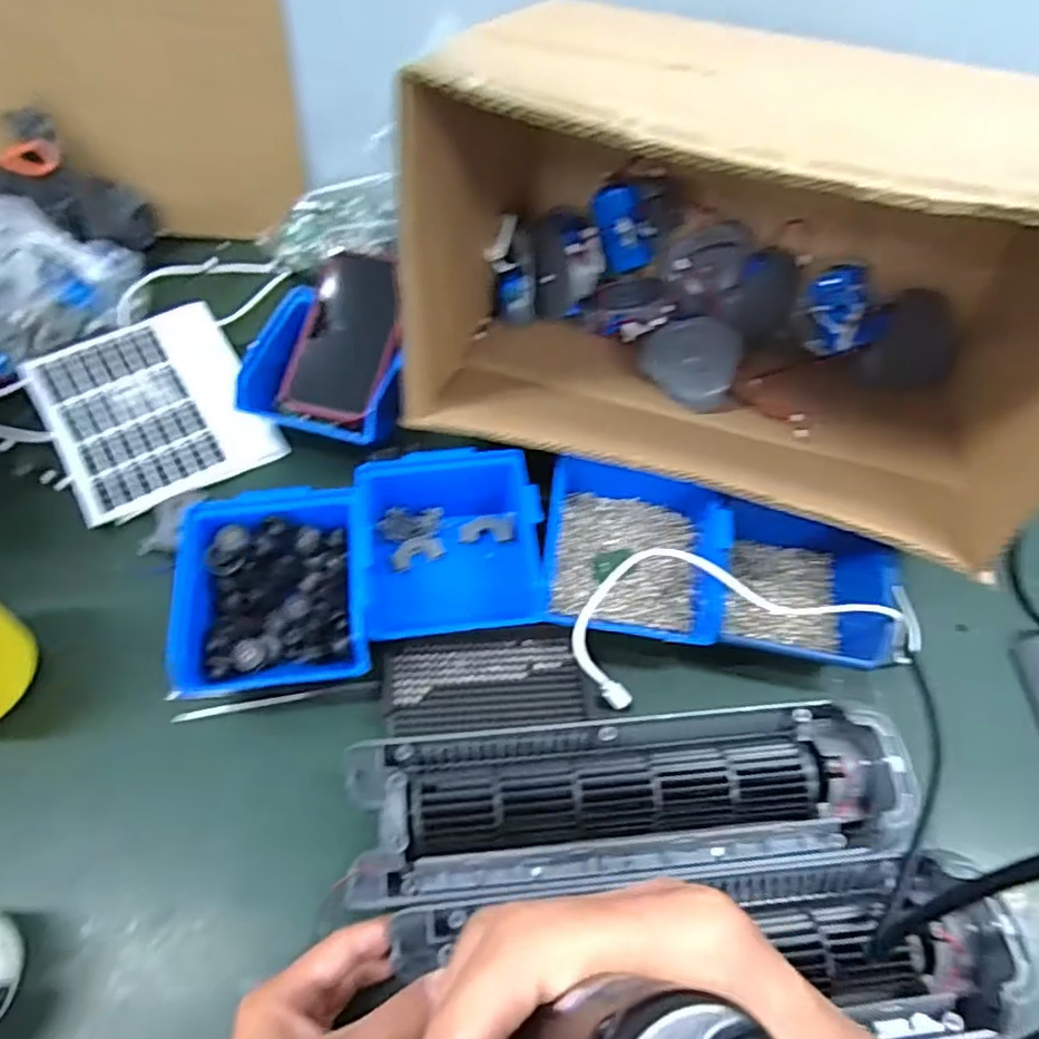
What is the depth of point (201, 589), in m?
0.437
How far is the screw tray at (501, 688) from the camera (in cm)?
46.0
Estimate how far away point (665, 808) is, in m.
0.365
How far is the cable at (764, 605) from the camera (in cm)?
46.5
